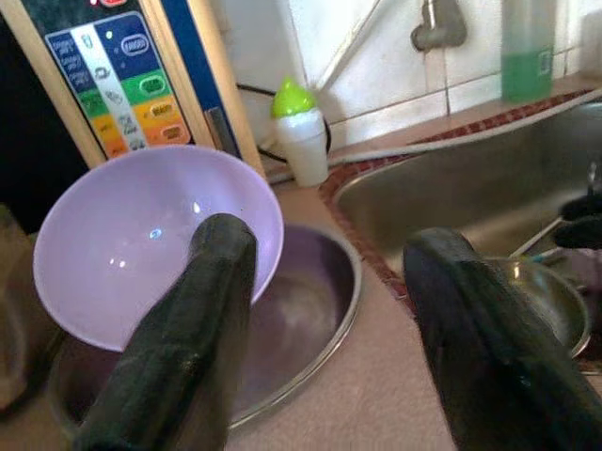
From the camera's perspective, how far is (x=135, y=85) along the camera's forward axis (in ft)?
0.93

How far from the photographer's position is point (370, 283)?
25.5 cm

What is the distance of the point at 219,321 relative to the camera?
0.06m

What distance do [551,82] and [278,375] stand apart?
0.53 m

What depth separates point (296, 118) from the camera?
380 mm

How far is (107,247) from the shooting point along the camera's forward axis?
24.1cm

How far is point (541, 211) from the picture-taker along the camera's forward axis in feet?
1.60

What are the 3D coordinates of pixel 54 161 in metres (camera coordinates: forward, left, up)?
(0.289, 0.191, 0.052)

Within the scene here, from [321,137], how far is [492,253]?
0.25 metres

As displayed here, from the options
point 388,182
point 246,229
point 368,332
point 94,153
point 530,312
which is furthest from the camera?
point 388,182

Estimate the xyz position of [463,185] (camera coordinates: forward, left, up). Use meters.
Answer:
(0.464, -0.199, 0.053)

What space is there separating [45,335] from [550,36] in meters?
0.62

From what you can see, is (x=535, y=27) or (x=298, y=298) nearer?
(x=298, y=298)

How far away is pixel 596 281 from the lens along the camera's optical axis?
33.6cm

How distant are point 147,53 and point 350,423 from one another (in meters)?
0.28

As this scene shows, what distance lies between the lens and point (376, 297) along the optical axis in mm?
241

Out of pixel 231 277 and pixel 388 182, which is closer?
pixel 231 277

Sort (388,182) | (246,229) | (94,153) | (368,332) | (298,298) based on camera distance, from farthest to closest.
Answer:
(388,182), (94,153), (298,298), (368,332), (246,229)

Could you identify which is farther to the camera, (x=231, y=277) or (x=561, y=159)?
(x=561, y=159)

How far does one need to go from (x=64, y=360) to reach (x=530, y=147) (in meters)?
0.53

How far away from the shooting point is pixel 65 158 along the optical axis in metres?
0.29

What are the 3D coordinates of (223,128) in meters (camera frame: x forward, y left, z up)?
(0.312, 0.065, 0.083)

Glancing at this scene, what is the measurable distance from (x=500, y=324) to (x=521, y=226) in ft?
1.58
